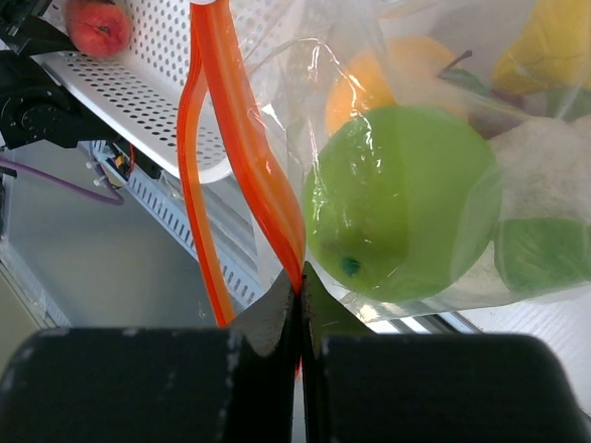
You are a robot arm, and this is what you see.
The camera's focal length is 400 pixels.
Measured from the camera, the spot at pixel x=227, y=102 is 14 cm away.
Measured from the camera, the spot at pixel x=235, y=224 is 41 cm away.
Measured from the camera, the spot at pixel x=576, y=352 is 28 cm away.
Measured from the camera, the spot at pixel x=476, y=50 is 28 cm away.
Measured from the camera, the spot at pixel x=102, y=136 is 43 cm away.
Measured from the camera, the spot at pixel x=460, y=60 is 29 cm away.
